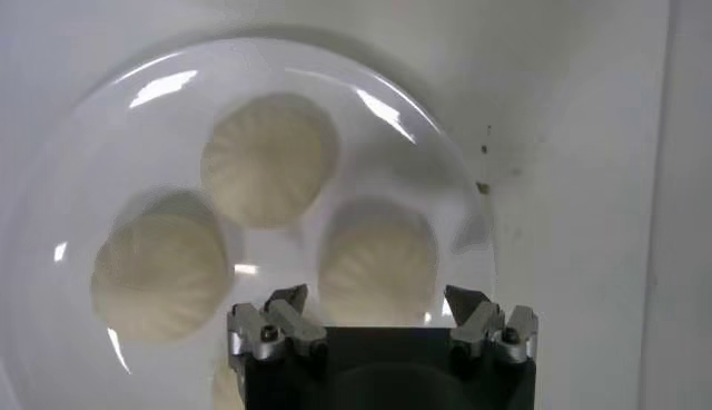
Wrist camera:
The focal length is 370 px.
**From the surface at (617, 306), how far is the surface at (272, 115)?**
12.0 inches

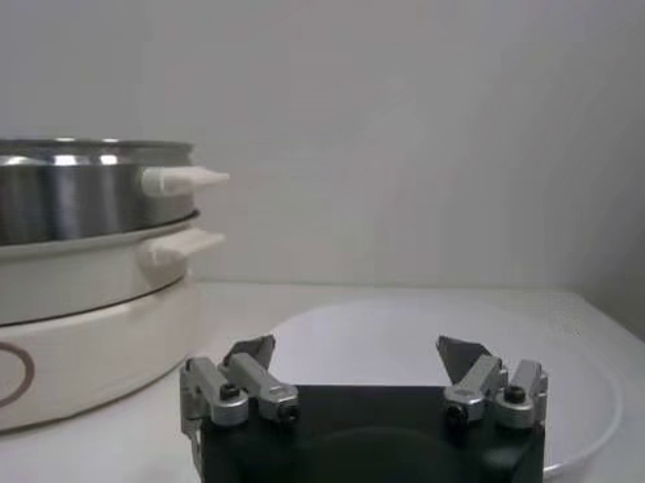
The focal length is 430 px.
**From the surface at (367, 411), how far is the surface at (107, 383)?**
11.5 inches

